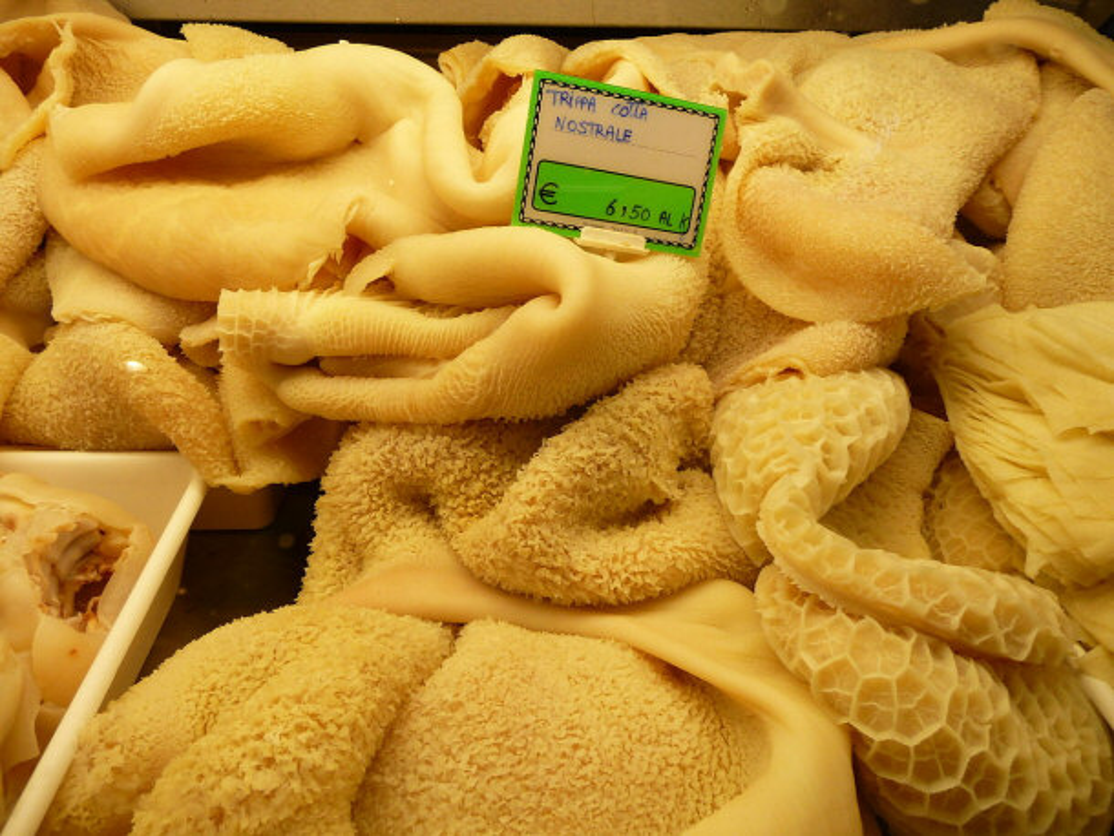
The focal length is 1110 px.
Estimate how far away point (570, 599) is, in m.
0.527
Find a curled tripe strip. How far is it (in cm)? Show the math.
Location: (822, 468)
Endpoints: (724, 398), (1056, 661)
Size in pixels = √((1056 - 724)² + (661 - 398)²) = 424 px
True size ≈ 18.9 cm
Depth = focal length × true size / size in pixels = 1110 × 18.9 / 424 = 49.5 cm
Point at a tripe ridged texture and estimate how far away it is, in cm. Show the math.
Location: (477, 351)
Endpoints: (225, 351), (696, 307)
Size in pixels = √((696 - 225)² + (351 - 307)²) = 473 px
True size ≈ 23.2 cm
Depth = focal length × true size / size in pixels = 1110 × 23.2 / 473 = 54.4 cm
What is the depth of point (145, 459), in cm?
62.4
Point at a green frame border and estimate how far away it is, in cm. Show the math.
Location: (623, 95)
Endpoints: (525, 132), (714, 177)
Size in pixels = √((714 - 525)² + (177 - 132)²) = 194 px
True size ≈ 9.6 cm
Depth = focal length × true size / size in pixels = 1110 × 9.6 / 194 = 54.9 cm
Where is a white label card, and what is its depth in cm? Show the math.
Location: (618, 163)
Endpoints: (525, 141), (711, 183)
Size in pixels = √((711 - 525)² + (183 - 141)²) = 191 px
True size ≈ 9.6 cm
Depth = focal length × true size / size in pixels = 1110 × 9.6 / 191 = 55.8 cm
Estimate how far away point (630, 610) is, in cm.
53.2
